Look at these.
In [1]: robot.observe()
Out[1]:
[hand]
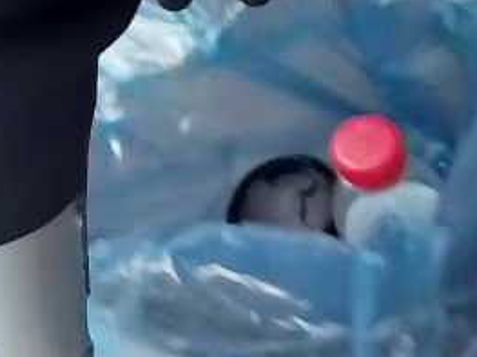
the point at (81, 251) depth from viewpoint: 0.125 metres
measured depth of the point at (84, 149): 0.103 metres
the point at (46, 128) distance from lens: 0.088 metres
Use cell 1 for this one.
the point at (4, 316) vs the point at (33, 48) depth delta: 0.058 metres
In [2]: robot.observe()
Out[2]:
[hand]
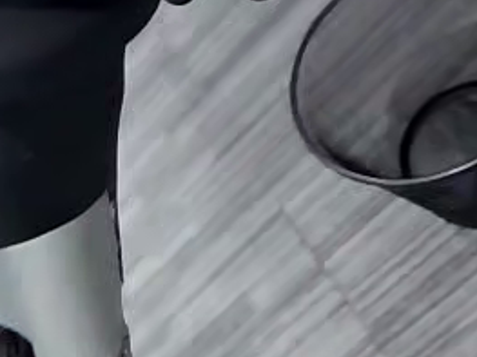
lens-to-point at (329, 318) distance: 0.702 metres
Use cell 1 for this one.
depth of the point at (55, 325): 0.122 metres
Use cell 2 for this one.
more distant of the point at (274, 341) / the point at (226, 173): the point at (226, 173)
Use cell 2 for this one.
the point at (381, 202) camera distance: 0.709 metres
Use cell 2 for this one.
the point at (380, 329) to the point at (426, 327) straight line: 0.051 metres
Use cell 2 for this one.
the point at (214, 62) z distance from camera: 0.923 metres
